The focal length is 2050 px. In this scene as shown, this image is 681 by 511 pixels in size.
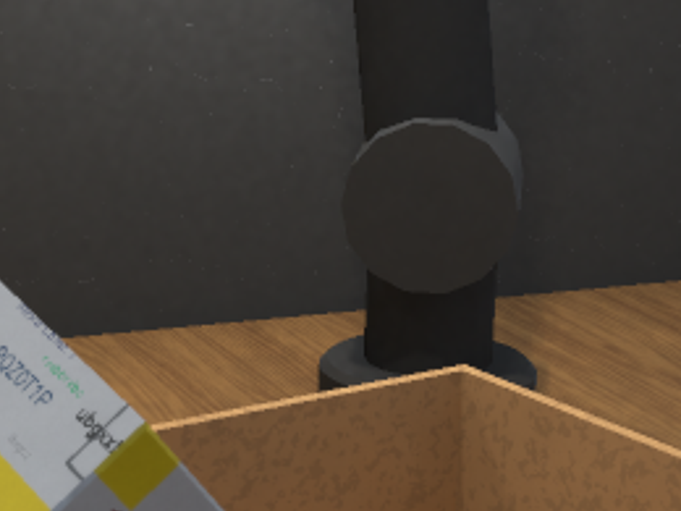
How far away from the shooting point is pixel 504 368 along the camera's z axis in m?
1.026

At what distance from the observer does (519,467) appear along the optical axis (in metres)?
0.716

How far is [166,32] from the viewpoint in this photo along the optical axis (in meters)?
1.167

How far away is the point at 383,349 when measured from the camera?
39.90 inches

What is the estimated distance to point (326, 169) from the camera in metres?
1.229

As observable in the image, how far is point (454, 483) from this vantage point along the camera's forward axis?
744mm
